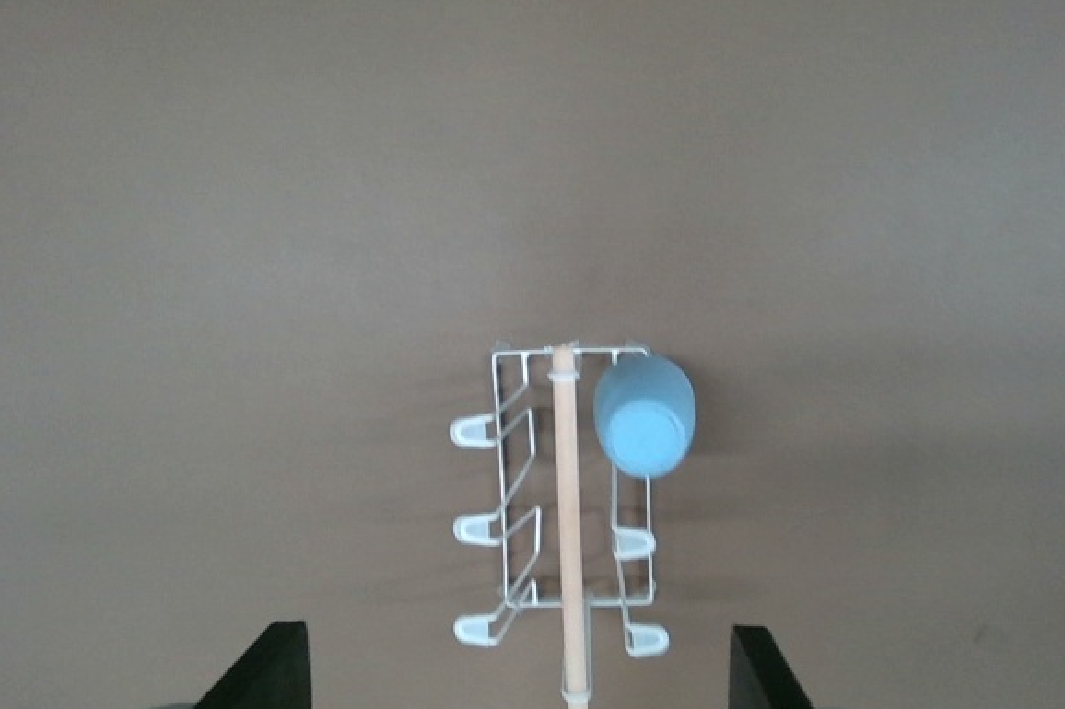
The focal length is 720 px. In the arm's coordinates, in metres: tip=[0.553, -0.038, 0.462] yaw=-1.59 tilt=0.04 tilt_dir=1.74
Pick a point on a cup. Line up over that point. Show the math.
Cup: at (645, 417)
Spot straight below the gripper: (567, 452)
Gap right in the picture ≈ 0.051 m
Gap up in the picture ≈ 0.020 m
Picture right, in the arm's axes = (cos(yaw), sin(yaw)) = (cos(-1.59), sin(-1.59)) = (-0.019, -1.000)
Picture up, in the arm's axes = (-sin(yaw), cos(yaw)) = (1.000, -0.019)
Move = gap right × picture right + gap up × picture up = 0.051 × (-0.019, -1.000) + 0.020 × (1.000, -0.019) = (0.019, -0.051) m
Goal = tip + move = (0.553, -0.038) + (0.019, -0.051) = (0.572, -0.089) m
Distance to move = √(0.019² + (-0.051)²) = 0.054 m
Lined up already (within 0.02 m)? 0.054 ≥ 0.02, so no
